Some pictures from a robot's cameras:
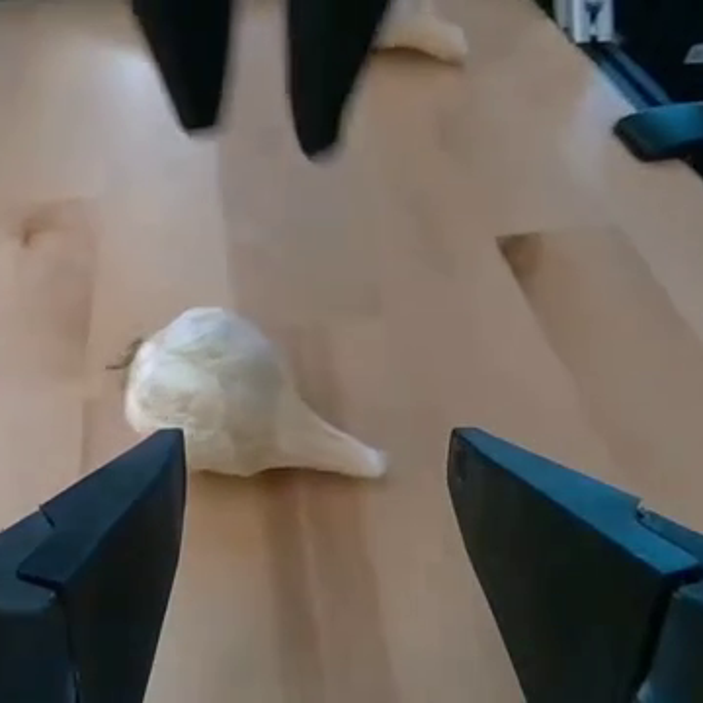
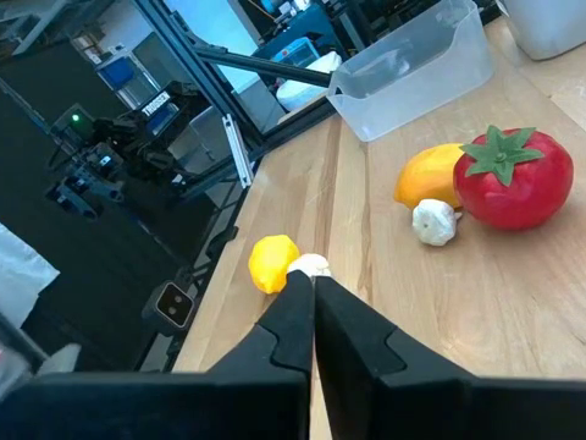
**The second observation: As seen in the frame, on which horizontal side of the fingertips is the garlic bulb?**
right

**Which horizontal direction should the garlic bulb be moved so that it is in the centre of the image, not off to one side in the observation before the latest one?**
right

